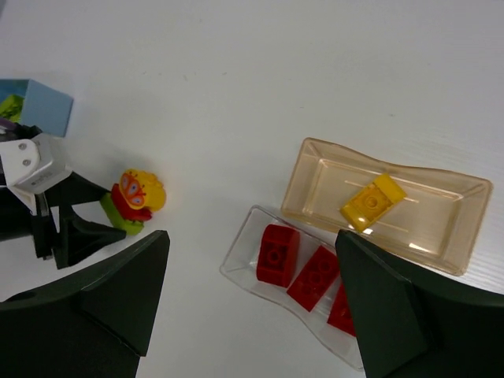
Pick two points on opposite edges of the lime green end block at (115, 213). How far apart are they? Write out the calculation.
Physical size ≈ 7.1 cm
Edges: (100, 200), (138, 233)
Size in pixels = √((138 - 100)² + (233 - 200)²) = 50 px
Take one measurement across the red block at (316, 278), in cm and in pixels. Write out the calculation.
Physical size ≈ 3.1 cm
Edges: (303, 268), (328, 287)
Size in pixels = √((328 - 303)² + (287 - 268)²) = 31 px
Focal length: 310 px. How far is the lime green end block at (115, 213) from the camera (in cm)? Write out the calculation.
Distance from the camera = focal length × physical size / size in pixels = 310 × 7.1 / 50 = 44.0 cm
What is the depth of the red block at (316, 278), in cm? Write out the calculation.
Distance from the camera = focal length × physical size / size in pixels = 310 × 3.1 / 31 = 31.0 cm
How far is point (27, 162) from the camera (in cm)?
26.5
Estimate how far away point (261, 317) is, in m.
0.358
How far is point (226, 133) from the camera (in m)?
0.408
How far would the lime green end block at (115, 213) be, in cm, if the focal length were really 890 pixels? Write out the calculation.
Distance from the camera = focal length × physical size / size in pixels = 890 × 7.1 / 50 = 126.4 cm
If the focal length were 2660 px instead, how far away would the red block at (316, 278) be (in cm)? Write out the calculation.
Distance from the camera = focal length × physical size / size in pixels = 2660 × 3.1 / 31 = 266.0 cm
